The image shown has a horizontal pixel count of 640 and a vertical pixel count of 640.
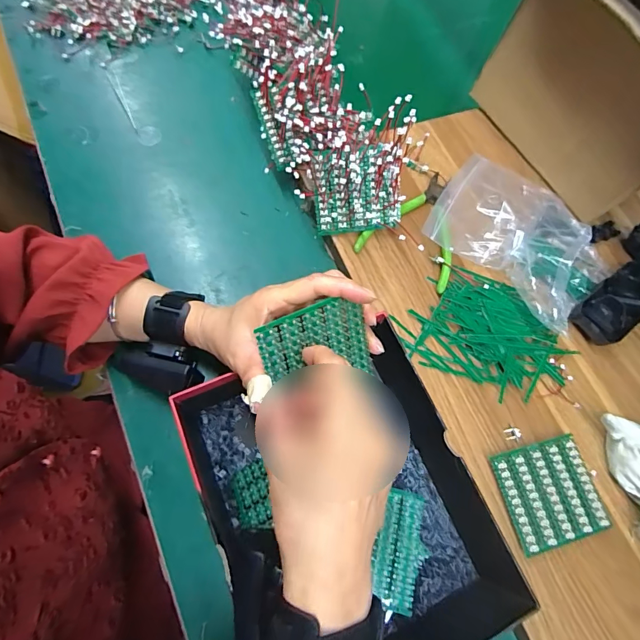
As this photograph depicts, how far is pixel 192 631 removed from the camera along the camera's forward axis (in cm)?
32.1

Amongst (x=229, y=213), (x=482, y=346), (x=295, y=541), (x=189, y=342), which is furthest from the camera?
(x=229, y=213)

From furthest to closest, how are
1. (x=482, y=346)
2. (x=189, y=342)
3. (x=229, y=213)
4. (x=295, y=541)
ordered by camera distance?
(x=229, y=213) → (x=482, y=346) → (x=189, y=342) → (x=295, y=541)

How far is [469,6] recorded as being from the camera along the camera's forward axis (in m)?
0.676

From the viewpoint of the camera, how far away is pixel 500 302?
416 mm

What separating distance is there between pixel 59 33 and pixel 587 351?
2.428 ft

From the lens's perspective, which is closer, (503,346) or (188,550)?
(188,550)

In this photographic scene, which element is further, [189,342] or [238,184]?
[238,184]

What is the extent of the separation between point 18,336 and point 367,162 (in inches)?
13.98

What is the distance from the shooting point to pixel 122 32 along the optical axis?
51.9cm

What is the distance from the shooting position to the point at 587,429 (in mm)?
390

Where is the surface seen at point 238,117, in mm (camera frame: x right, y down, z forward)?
(-103, -256, 503)

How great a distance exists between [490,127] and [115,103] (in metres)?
0.474

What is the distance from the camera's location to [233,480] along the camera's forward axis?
13.77 inches

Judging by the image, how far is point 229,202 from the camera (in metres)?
0.462

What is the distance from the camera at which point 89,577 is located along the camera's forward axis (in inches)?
10.67

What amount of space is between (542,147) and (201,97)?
42.8 centimetres

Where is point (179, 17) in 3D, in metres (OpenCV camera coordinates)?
(-0.192, -0.414, 0.545)

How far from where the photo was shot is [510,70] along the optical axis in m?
0.478

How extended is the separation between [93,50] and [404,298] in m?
0.507

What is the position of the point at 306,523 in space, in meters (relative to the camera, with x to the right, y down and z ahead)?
(-0.007, 0.101, 0.198)

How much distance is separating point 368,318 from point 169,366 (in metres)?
0.176
